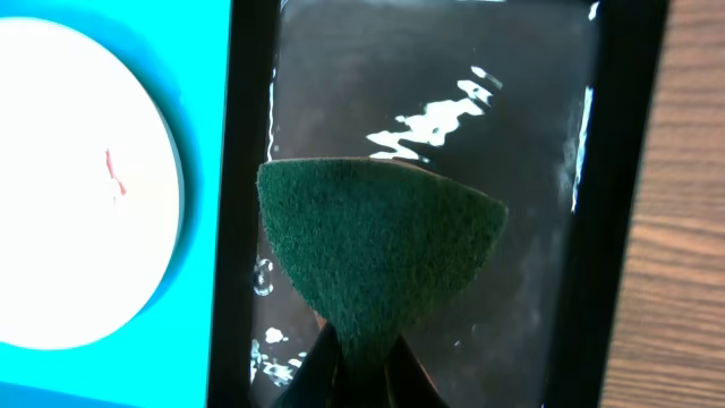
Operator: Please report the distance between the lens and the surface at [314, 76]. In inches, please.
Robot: 8.1 inches
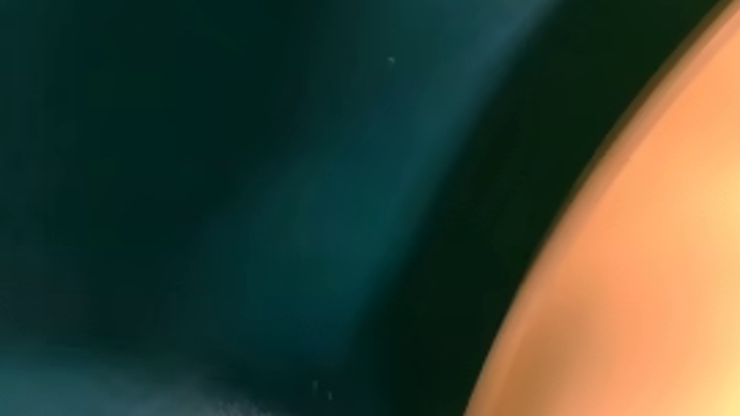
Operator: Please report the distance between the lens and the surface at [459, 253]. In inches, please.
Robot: 3.6 inches
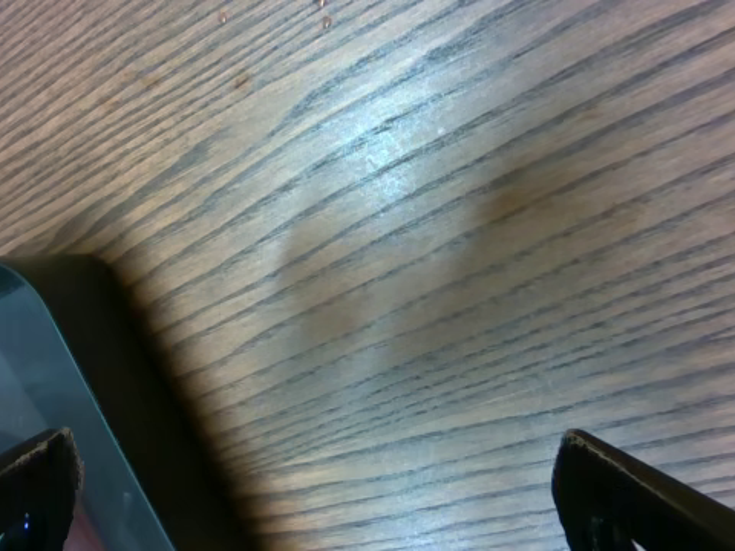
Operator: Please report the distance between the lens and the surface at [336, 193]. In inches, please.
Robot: 6.3 inches
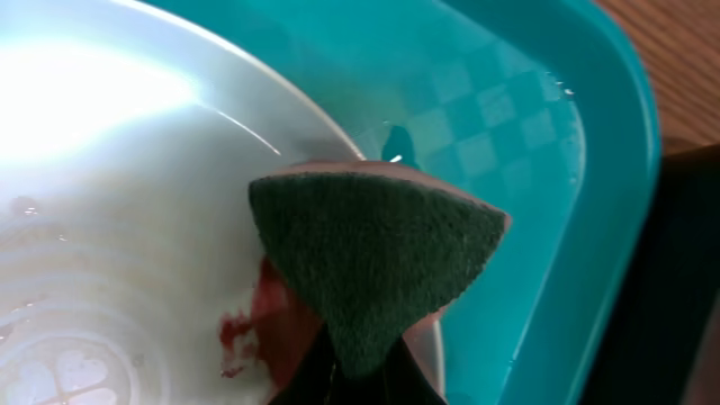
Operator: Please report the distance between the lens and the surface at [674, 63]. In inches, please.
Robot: 5.6 inches
